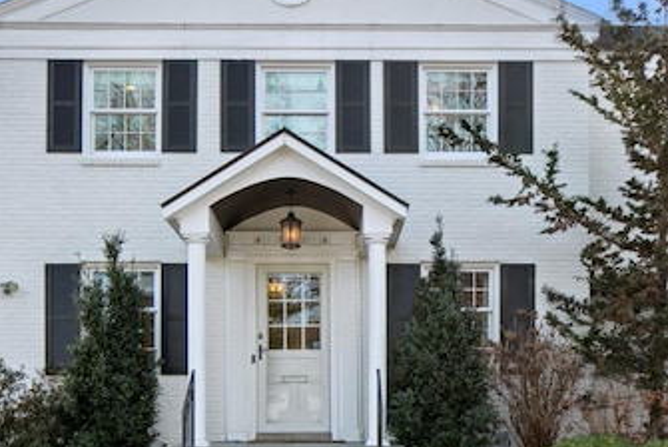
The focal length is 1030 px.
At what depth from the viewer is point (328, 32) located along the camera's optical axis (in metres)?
13.5

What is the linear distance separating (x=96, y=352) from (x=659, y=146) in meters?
6.75

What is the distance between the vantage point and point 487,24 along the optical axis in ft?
44.3

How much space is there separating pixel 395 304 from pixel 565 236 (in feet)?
7.87

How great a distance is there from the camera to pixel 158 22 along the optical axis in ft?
44.0

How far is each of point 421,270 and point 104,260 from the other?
13.4 ft

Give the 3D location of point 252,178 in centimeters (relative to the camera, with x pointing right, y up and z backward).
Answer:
(-91, 50, -1148)

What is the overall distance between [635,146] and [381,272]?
3275 millimetres

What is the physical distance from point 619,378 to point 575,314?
1.00 m

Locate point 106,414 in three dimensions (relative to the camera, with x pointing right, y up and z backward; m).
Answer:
(-2.56, -2.15, -11.61)

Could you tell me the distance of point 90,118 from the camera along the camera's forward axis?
13375 millimetres

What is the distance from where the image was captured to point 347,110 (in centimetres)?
1342

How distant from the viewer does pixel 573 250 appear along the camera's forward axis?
44.2ft

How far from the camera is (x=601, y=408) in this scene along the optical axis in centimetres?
1200

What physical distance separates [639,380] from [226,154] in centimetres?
573

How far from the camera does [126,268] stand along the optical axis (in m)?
13.2

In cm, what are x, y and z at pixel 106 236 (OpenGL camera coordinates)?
(-289, -16, -1310)

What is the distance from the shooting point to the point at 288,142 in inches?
451
